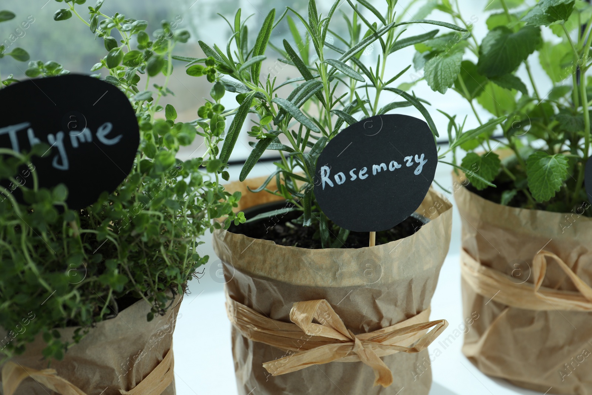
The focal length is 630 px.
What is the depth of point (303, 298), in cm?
32.7
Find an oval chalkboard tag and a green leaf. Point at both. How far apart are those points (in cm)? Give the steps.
Oval chalkboard tag: at (376, 172), depth ≈ 32.1 cm
Green leaf: at (262, 44), depth ≈ 33.3 cm
Offset in the image plane ≈ 8.9 cm
Depth offset = 33.3 - 32.1 = 1.2 cm
Total distance = sqrt(offset in the image plane^2 + depth offset^2) = sqrt(8.9^2 + 1.2^2) = 9.0 cm
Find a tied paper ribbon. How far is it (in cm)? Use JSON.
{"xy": [331, 338], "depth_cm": 33.1}
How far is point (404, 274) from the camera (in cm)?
32.9
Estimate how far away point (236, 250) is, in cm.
33.3
